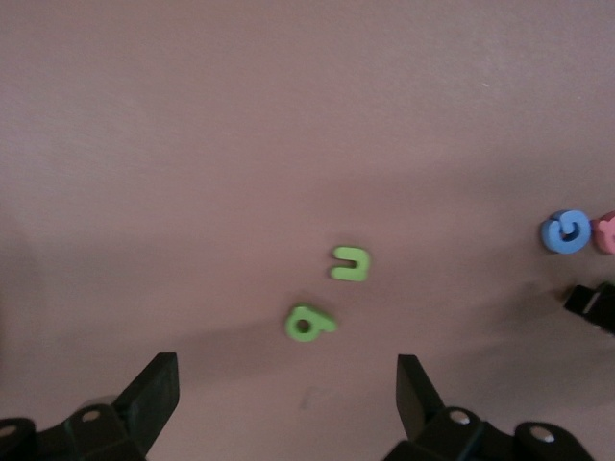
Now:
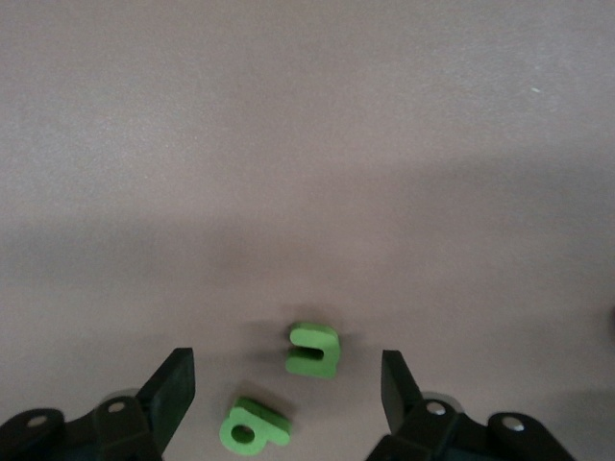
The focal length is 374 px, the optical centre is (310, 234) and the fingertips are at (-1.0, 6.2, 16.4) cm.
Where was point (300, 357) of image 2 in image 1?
[341, 267]
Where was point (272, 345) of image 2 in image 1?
[319, 262]
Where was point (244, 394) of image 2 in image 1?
[301, 300]
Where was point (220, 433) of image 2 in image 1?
[285, 328]
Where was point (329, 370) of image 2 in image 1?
[362, 275]
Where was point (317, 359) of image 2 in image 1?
[353, 268]
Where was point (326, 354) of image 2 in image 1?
[359, 264]
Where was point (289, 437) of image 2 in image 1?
[336, 325]
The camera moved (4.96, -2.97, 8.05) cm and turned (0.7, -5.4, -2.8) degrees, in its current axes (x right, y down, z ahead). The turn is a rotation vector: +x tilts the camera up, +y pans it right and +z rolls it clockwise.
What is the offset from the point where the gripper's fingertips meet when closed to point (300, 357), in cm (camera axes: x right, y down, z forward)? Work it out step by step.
Match in image 1: (341, 267)
Lens distortion: small
With the camera's turn undone = (341, 267) rotated by (-0.7, 5.4, 2.8) degrees = (375, 274)
Disparity in y = 274 − 357 = -83 px
Pixels from centre = 274 − 234 = 40 px
Depth = (focal length × move down − pixels from centre × move ahead) ÷ disparity = (374 × (-2.97) − 40 × 8.05) ÷ (-83) = (-1110.78 − 322) ÷ (-83) = -1432.78 ÷ (-83) = 17.3 cm
Right of the camera = (x − centre x) × depth ÷ focal length = (300 − 310) × 17.3 ÷ 374 = -0.5 cm
Down from the camera = (y − centre y) × depth ÷ focal length = (357 − 234) × 17.3 ÷ 374 = 5.7 cm
Offset = (right, down, depth) − fingertips = (-0.5, 5.7, 17.3) − (-1.0, 6.2, 16.4) = (0.5, -0.5, 0.9) cm
Between the fingers? maybe
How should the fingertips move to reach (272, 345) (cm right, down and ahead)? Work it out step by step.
Match in image 1: (319, 262)
Lens distortion: small
With the camera's turn undone = (319, 262) rotated by (-0.7, 5.4, 2.8) degrees = (353, 268)
Disparity in x = 353 − 272 = 81 px
Pixels from centre = 353 − 310 = 43 px
Depth = (focal length × move right − pixels from centre × move ahead) ÷ disparity = (374 × 4.96 − 43 × 8.05) ÷ 81 = (1855.04 − 346.15) ÷ 81 = 1508.89 ÷ 81 = 18.6 cm
Right of the camera = (x − centre x) × depth ÷ focal length = (272 − 310) × 18.6 ÷ 374 = -1.9 cm
Down from the camera = (y − centre y) × depth ÷ focal length = (345 − 234) × 18.6 ÷ 374 = 5.5 cm
Offset = (right, down, depth) − fingertips = (-1.9, 5.5, 18.6) − (-1.0, 6.2, 16.4) = (-0.9, -0.7, 2.2) cm
Between the fingers? no
